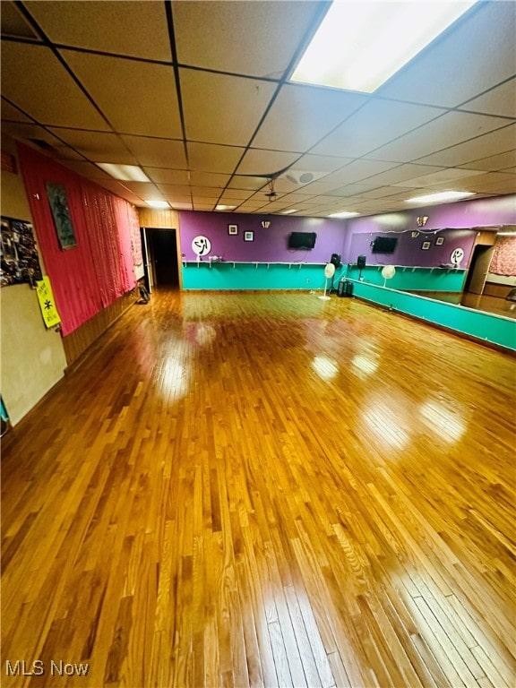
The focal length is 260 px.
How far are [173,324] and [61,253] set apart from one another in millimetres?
2505

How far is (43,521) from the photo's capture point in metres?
1.63

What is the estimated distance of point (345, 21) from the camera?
4.03ft

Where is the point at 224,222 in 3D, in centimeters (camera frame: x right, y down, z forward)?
(-111, -402, 845)

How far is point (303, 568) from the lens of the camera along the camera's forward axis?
1438mm

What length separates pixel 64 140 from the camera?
2.70m

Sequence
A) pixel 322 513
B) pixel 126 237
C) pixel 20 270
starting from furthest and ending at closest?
pixel 126 237
pixel 20 270
pixel 322 513

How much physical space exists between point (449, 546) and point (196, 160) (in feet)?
14.5

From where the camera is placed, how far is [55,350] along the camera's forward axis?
121 inches

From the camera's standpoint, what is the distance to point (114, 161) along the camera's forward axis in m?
3.38

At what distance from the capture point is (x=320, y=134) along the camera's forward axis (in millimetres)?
2408

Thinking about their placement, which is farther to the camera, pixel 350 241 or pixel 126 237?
pixel 350 241

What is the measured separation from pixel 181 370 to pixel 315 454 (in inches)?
85.5

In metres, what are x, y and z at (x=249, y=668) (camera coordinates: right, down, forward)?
(-0.04, 1.38, 1.09)

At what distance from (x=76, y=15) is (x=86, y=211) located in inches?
142

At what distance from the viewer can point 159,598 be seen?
1.29 meters

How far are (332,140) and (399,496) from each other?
10.6 feet

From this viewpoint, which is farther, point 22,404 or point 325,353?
point 325,353

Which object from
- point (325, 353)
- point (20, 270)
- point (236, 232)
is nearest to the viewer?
point (20, 270)

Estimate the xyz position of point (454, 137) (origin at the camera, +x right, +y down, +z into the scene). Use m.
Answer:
(1.83, -1.92, 2.38)

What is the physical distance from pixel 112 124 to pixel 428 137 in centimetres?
290

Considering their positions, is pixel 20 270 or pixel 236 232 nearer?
pixel 20 270

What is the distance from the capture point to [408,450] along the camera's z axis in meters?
2.32
